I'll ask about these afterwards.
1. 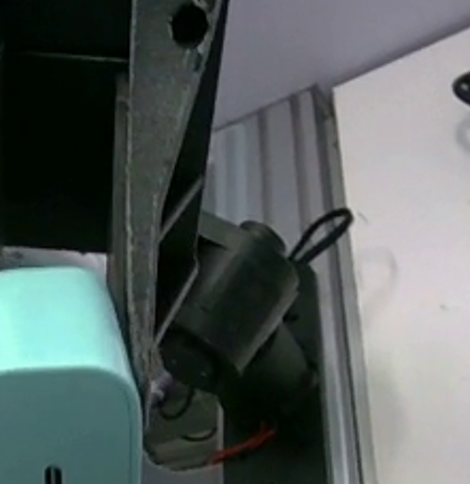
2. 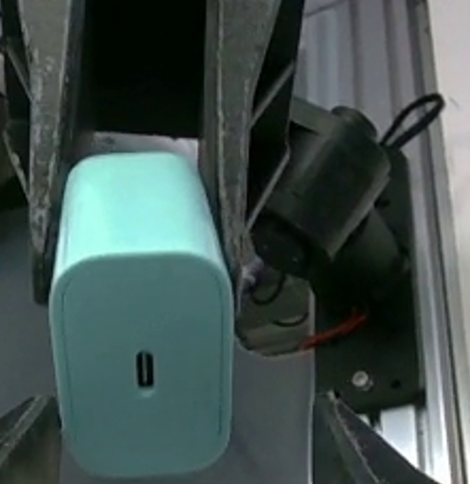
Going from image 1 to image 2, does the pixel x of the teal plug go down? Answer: no
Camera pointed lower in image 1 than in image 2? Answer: no
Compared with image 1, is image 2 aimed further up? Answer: no
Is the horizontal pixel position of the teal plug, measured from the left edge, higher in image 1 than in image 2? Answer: no
